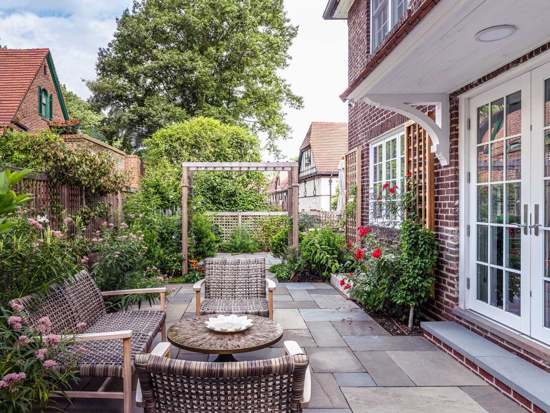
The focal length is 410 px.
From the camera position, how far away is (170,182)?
10534mm

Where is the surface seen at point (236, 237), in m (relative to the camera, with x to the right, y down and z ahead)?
(-1.09, 0.88, 11.54)

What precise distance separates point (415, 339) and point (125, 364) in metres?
2.99

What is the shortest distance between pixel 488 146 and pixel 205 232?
18.4 ft

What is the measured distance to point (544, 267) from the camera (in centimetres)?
316

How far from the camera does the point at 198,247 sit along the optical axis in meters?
8.12

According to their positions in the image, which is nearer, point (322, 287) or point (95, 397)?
point (95, 397)

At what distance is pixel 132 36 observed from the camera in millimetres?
18767

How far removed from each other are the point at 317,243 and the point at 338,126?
16.8 metres

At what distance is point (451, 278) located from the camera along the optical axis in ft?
14.2

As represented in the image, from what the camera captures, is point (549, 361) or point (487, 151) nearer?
point (549, 361)

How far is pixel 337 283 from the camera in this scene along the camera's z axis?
6.98 m

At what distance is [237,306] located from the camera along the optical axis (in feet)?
14.2

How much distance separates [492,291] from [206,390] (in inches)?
124

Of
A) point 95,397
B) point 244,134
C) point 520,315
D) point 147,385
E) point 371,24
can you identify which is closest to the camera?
point 147,385

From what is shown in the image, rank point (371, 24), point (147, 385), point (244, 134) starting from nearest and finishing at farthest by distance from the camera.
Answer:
point (147, 385)
point (371, 24)
point (244, 134)

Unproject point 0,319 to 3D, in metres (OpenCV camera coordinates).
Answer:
(-1.55, 0.64, 2.28)

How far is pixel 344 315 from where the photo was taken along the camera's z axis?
17.3 feet

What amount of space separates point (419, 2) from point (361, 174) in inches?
120

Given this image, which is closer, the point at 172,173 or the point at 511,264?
the point at 511,264

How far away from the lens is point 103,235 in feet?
18.2

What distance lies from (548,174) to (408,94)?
1.69 m

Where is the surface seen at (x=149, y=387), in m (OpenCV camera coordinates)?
(-0.53, 0.76, 1.71)
